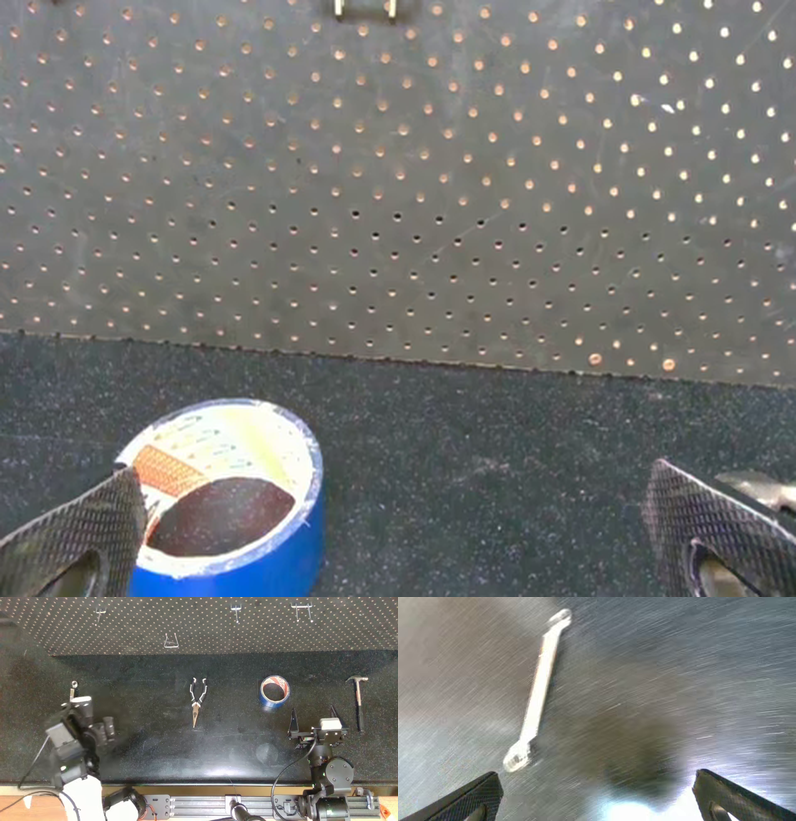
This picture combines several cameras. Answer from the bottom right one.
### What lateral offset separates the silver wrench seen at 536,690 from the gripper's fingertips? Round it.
left 8 centimeters

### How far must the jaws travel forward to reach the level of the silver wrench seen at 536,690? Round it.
16 centimeters

